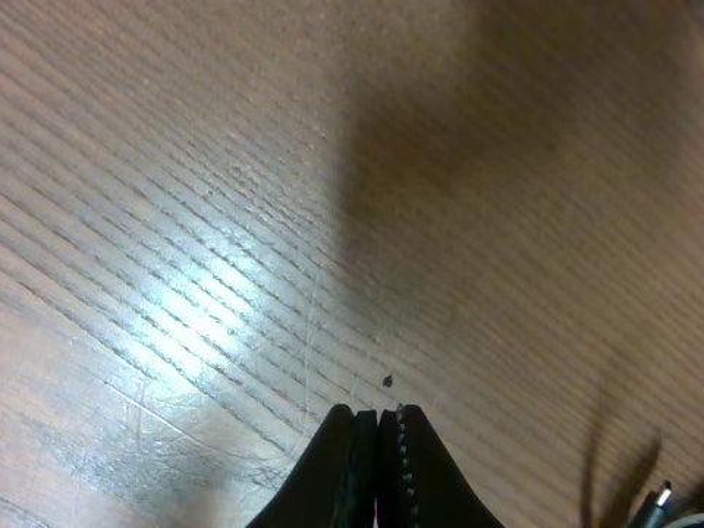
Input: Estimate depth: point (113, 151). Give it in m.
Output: 0.144 m
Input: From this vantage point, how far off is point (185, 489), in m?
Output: 0.172 m
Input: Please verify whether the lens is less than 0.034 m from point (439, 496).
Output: Nope
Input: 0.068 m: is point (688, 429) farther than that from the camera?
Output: Yep
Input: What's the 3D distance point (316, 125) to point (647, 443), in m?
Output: 0.164 m
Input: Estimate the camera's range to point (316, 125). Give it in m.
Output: 0.142 m
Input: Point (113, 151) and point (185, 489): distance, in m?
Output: 0.118 m
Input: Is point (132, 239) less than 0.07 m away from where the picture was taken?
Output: Nope
